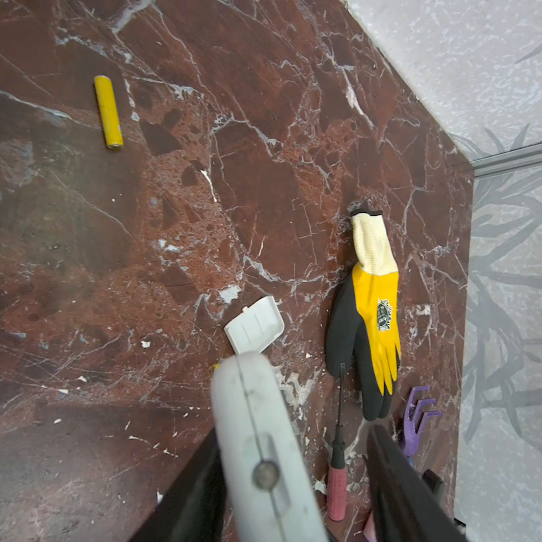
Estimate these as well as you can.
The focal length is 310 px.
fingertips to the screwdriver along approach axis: 7 in
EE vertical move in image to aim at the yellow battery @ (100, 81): up
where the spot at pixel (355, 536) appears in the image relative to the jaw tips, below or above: below
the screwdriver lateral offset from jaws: 2 in right
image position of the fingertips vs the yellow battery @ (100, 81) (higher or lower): lower
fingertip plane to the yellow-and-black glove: 9 in
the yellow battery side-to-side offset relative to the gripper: 5 in left
